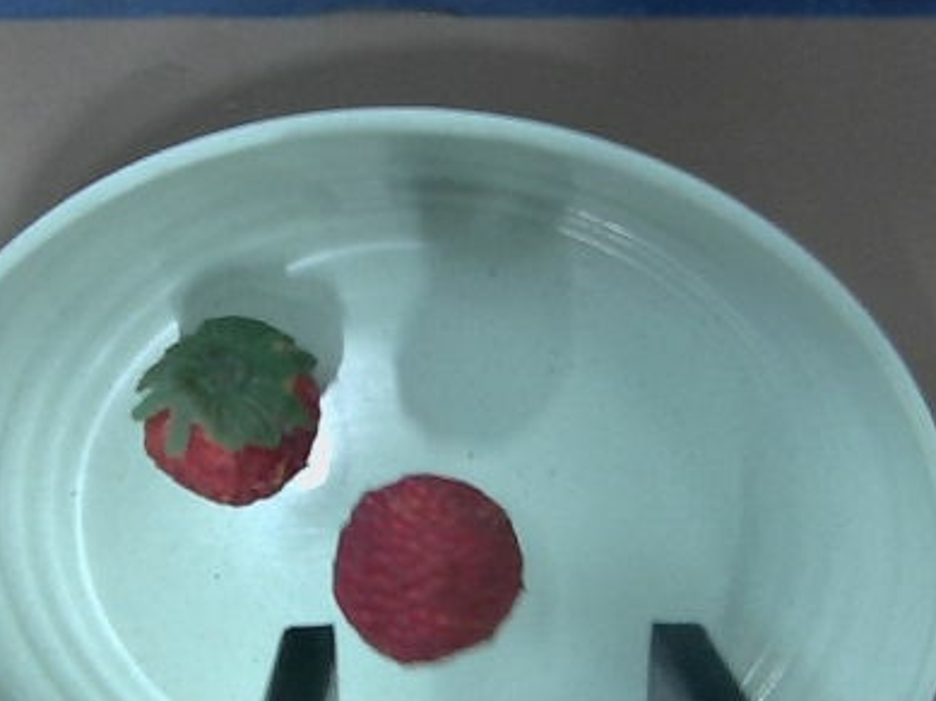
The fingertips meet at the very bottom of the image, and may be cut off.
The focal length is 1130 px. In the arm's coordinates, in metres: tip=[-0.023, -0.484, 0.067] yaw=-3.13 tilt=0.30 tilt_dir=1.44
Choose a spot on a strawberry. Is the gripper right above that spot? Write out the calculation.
Strawberry: pixel (427, 567)
Where the gripper would land: (497, 525)
Error right in the image ≈ -0.012 m
Error up in the image ≈ -0.003 m
Image right, in the arm's axes = (cos(yaw), sin(yaw)) = (cos(-3.13), sin(-3.13)) = (-1.000, -0.012)
Image up, in the arm's axes = (-sin(yaw), cos(yaw)) = (0.012, -1.000)
Move = error right × image right + error up × image up = -0.012 × (-1.000, -0.012) + (-0.003) × (0.012, -1.000) = (0.012, 0.003) m
New position = tip + move = (-0.023, -0.484) + (0.012, 0.003) = (-0.011, -0.481) m
Distance to move = √(0.012² + 0.003²) = 0.012 m
Lined up (within 0.02 m)? 0.012 < 0.02, so yes
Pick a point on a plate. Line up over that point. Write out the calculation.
Plate: pixel (549, 321)
Where the gripper would land: (497, 525)
Error right in the image ≈ 0.009 m
Error up in the image ≈ 0.029 m
Image right, in the arm's axes = (cos(yaw), sin(yaw)) = (cos(-3.13), sin(-3.13)) = (-1.000, -0.012)
Image up, in the arm's axes = (-sin(yaw), cos(yaw)) = (0.012, -1.000)
Move = error right × image right + error up × image up = 0.009 × (-1.000, -0.012) + 0.029 × (0.012, -1.000) = (-0.009, -0.029) m
New position = tip + move = (-0.023, -0.484) + (-0.009, -0.029) = (-0.032, -0.513) m
Distance to move = √((-0.009)² + (-0.029)²) = 0.030 m
Lined up before the move (within 0.02 m)? 0.030 ≥ 0.02, so no
